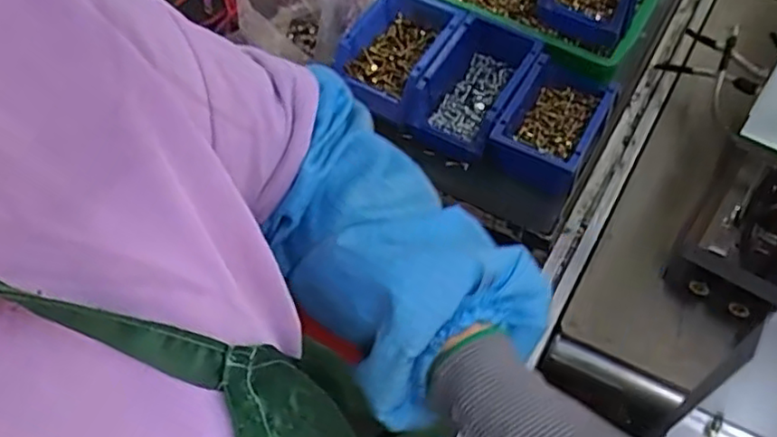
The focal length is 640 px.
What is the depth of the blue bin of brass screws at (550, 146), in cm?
74.7
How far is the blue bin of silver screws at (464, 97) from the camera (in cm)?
77.1
